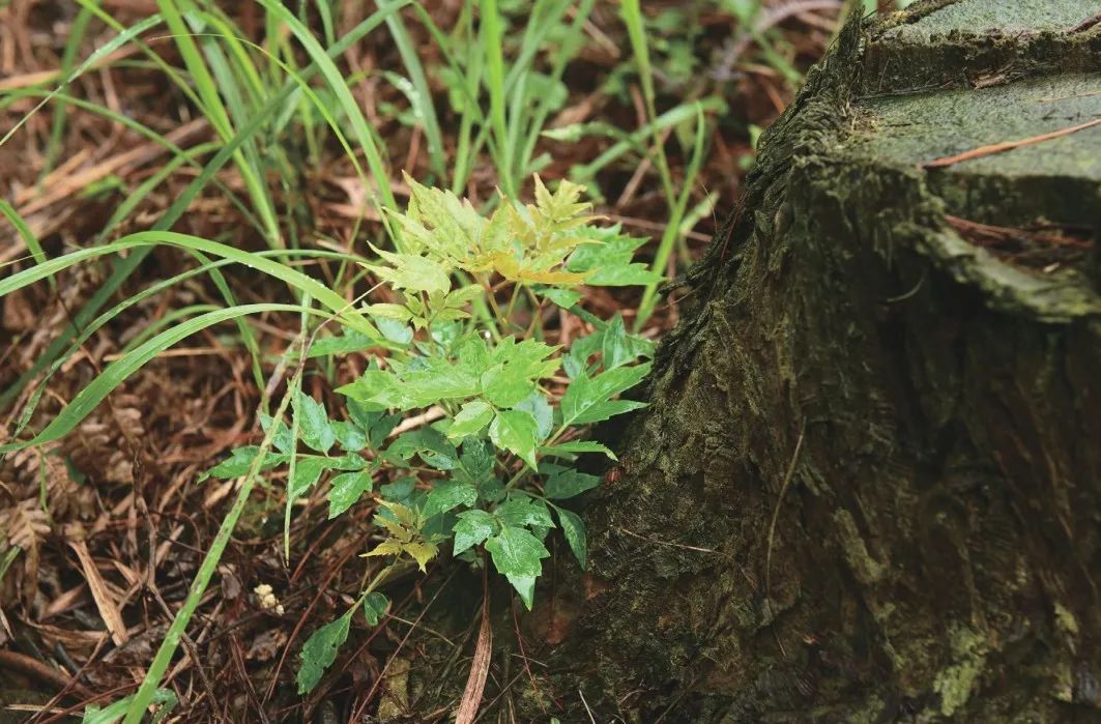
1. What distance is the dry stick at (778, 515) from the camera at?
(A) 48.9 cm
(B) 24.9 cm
A
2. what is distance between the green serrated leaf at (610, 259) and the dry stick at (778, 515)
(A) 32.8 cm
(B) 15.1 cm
B
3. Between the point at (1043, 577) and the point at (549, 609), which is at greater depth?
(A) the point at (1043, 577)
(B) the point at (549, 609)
B
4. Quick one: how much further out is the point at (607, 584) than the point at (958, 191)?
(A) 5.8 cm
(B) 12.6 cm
B
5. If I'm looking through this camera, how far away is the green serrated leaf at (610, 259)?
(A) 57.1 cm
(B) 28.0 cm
A
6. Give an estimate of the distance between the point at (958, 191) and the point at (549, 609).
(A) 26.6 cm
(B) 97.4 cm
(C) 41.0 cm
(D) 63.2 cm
A
